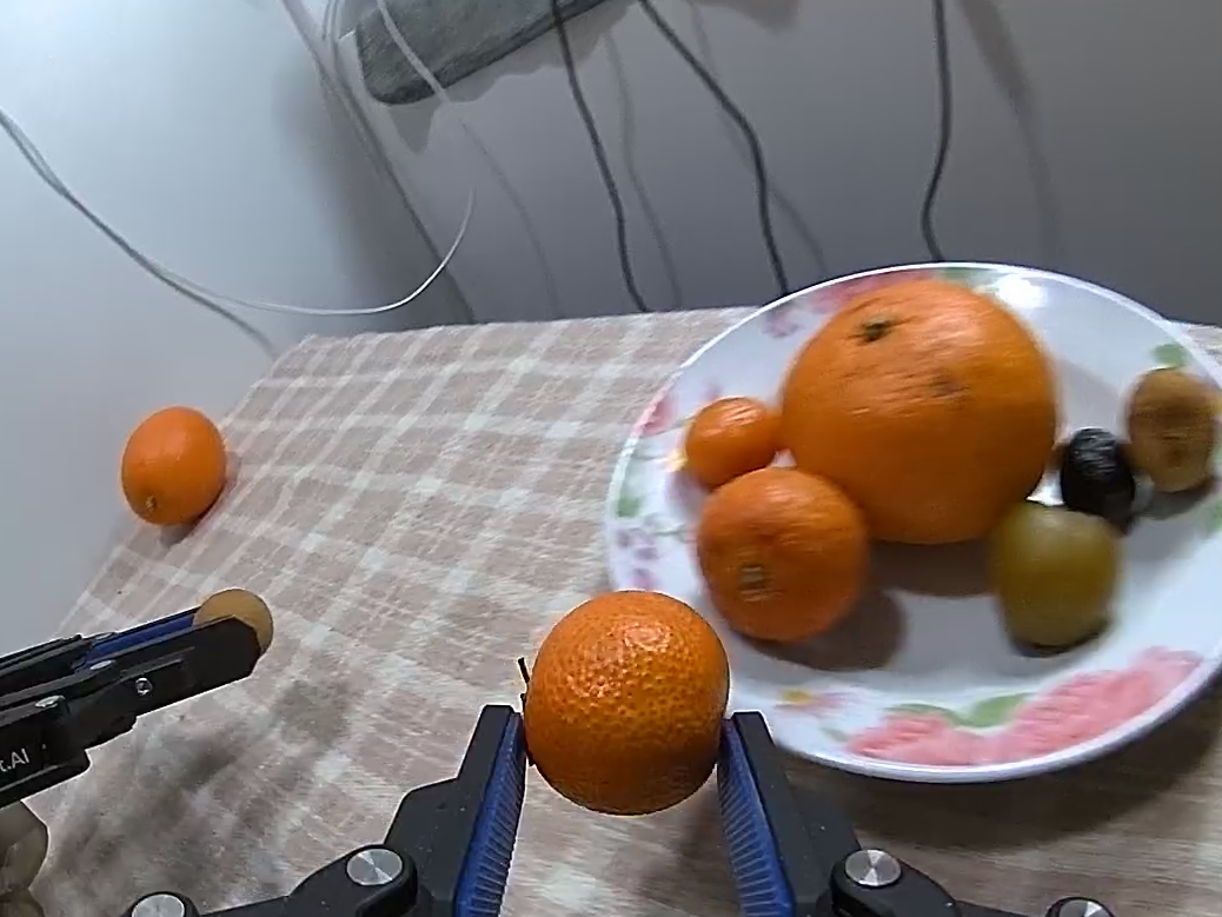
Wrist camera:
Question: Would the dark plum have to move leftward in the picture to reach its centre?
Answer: yes

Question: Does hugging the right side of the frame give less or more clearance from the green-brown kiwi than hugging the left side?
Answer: less

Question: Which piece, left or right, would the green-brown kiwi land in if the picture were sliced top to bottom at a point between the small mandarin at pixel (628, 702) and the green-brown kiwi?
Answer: right

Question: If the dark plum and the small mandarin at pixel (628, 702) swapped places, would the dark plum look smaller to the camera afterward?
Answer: no

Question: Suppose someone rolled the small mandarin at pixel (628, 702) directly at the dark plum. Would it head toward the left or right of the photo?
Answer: right

